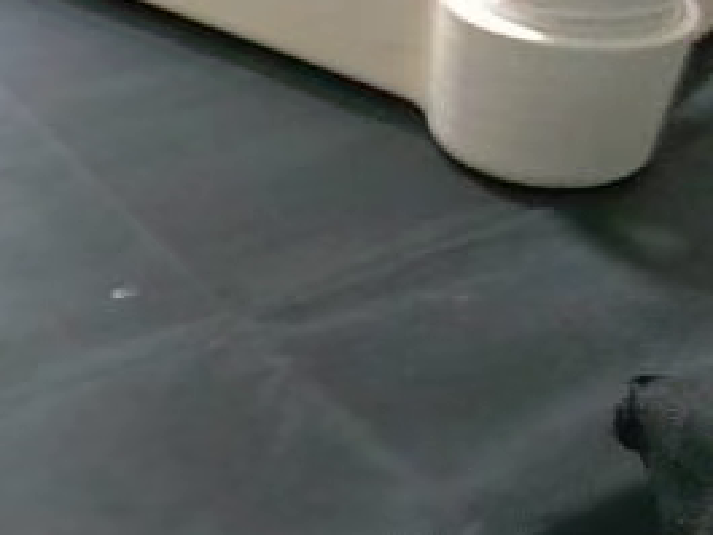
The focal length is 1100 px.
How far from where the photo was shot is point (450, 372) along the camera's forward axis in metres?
0.212

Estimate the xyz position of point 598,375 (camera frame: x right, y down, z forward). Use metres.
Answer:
(0.046, 0.021, 0.215)

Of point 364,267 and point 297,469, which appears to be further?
point 364,267

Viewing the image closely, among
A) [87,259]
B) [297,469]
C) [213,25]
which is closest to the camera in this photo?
[297,469]

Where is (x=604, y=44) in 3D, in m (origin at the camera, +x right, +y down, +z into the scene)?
(0.053, -0.049, 0.251)

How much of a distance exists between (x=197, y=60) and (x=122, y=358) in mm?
131

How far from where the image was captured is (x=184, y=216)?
24.7 cm

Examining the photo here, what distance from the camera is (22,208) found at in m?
0.244

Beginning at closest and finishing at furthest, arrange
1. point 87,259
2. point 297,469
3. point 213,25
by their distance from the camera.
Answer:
1. point 297,469
2. point 87,259
3. point 213,25

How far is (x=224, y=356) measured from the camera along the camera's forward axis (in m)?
0.209

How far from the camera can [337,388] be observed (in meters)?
0.205

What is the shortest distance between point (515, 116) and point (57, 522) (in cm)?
14.5

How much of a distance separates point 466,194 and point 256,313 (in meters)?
0.069

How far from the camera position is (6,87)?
0.951 ft

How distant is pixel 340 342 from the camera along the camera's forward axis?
21.6cm

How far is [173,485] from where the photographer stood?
180mm

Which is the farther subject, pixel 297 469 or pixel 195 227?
pixel 195 227

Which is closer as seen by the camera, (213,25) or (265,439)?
(265,439)

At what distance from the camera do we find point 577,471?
0.193m

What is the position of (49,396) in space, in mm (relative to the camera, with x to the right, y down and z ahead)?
(-57, 24, 194)

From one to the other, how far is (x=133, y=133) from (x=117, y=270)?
0.059m

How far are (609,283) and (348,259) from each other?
55 millimetres

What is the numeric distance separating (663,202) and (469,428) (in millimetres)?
95
